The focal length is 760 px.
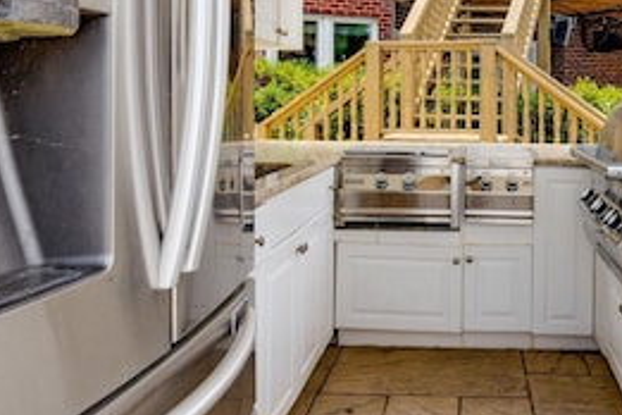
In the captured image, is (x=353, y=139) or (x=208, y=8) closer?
(x=208, y=8)

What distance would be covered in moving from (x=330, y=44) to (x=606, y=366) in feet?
20.2

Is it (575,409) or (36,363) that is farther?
(575,409)

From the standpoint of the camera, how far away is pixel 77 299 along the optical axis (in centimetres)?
100

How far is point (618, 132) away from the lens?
3.12 m

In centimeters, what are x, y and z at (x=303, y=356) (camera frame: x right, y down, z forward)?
(-1, 62, 338)

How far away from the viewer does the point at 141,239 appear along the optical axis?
3.62 feet

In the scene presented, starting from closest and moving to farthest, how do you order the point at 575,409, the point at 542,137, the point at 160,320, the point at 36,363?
the point at 36,363 < the point at 160,320 < the point at 575,409 < the point at 542,137

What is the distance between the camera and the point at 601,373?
11.7ft

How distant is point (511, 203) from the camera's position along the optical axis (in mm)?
3802

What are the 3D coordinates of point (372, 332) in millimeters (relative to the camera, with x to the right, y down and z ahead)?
(343, 636, 4067)

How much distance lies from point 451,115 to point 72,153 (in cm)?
438

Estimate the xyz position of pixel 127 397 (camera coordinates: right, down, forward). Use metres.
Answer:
(-0.23, 0.24, 1.10)

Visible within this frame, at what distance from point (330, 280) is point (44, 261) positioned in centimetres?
291

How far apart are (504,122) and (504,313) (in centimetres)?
165

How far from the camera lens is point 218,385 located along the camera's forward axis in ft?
4.30

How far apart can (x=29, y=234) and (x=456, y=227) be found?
298cm

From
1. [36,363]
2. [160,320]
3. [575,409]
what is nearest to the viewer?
[36,363]

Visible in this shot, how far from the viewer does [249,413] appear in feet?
5.35

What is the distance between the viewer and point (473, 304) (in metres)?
3.89

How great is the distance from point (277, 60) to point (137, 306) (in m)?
7.18

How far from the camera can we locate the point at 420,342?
4.03 metres

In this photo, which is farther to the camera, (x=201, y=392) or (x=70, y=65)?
(x=201, y=392)
